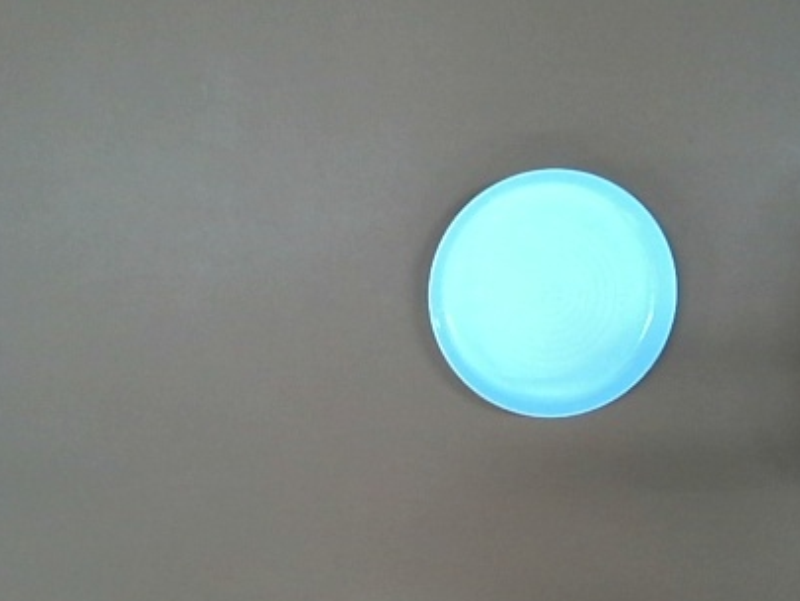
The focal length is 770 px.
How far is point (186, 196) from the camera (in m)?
0.590
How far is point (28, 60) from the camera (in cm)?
57.8
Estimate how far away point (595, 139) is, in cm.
57.0
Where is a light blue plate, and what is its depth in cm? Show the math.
Position in the image: (552, 269)
Opposite edges: (429, 292), (676, 292)
Apparent span = 676 − 429 = 247 px
True span ≈ 18.5 cm
Distance from the camera = focal length × true span / apparent span = 770 × 18.5 / 247 = 57.7 cm
